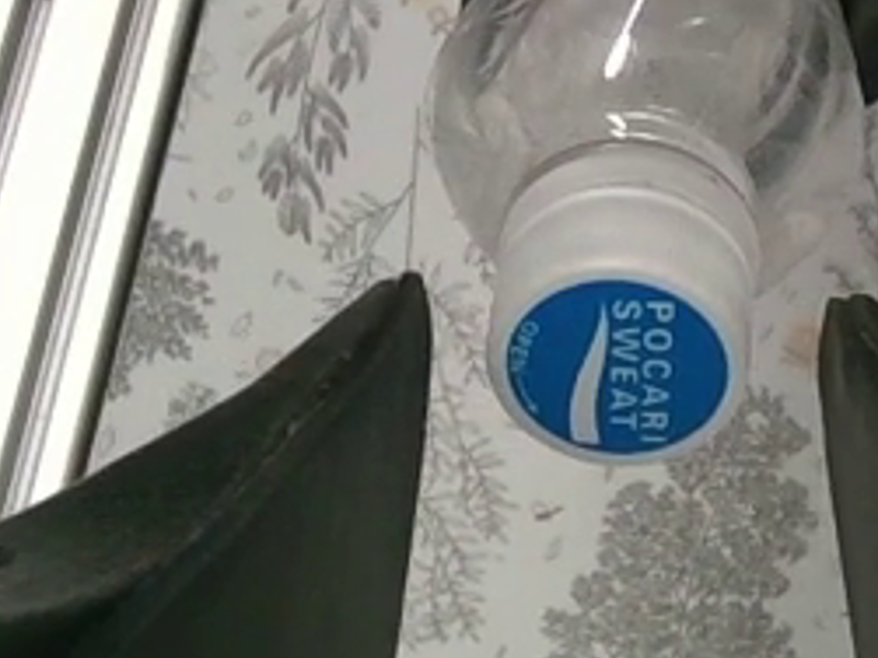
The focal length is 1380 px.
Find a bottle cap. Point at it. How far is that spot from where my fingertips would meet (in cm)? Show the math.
Where the fingertips would meet: pixel (623, 322), depth: about 14.9 cm
Bottle cap: pixel (627, 239), depth: about 14.8 cm
Ahead = object depth - fingertip depth = 14.8 - 14.9 = -0.1 cm
Right of the fingertips: about 0.0 cm
Down from the fingertips: about -0.9 cm
Distance = sqrt(ahead^2 + right^2 + down^2) = sqrt((-0.1)^2 + 0.0^2 + (-0.9)^2) = 0.9 cm
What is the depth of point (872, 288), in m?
0.482
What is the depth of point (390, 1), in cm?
45.3
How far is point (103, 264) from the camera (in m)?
0.412
